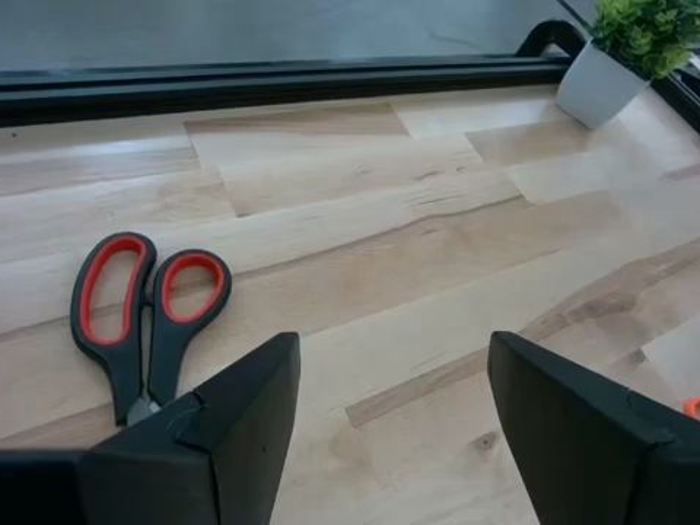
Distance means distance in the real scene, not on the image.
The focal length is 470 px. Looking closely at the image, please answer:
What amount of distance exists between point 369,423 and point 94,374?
137 millimetres

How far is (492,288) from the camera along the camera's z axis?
1.066 ft

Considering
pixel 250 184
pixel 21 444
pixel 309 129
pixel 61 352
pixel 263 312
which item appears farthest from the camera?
pixel 309 129

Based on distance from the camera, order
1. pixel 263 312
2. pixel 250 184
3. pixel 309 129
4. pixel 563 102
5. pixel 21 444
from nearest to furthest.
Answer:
1. pixel 21 444
2. pixel 263 312
3. pixel 250 184
4. pixel 309 129
5. pixel 563 102

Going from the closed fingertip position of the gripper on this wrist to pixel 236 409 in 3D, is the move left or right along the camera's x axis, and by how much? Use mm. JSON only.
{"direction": "left", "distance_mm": 28}

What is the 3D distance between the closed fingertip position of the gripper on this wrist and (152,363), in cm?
15.8

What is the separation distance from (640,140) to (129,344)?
0.53 m

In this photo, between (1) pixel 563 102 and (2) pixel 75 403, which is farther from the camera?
(1) pixel 563 102

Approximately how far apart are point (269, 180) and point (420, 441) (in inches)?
7.51

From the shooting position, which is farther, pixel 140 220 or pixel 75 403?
pixel 140 220

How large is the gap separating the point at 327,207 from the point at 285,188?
31 millimetres

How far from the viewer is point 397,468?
23.8 cm

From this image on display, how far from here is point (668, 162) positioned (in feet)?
1.64

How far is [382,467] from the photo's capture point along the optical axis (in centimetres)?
23.7

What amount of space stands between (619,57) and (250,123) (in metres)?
0.34

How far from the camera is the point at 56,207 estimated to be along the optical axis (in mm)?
263

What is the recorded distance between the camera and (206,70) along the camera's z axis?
342 millimetres

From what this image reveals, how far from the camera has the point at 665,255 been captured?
404 millimetres

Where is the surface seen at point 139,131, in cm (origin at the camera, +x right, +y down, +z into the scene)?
(-13.8, -8.6, 31.1)

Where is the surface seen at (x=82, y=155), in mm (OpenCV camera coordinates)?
(-162, -65, 287)

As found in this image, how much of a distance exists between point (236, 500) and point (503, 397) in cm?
5.8

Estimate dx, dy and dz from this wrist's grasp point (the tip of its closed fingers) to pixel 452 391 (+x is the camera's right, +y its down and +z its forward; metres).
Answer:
(0.048, 0.055, 0.163)

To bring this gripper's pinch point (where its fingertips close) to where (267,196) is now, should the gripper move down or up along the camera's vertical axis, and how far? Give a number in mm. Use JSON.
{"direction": "up", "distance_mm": 64}

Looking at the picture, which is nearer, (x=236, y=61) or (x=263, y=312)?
(x=263, y=312)

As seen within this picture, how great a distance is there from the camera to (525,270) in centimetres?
34.4

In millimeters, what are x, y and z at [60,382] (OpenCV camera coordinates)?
(-132, 55, 215)

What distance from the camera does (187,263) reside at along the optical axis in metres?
0.26
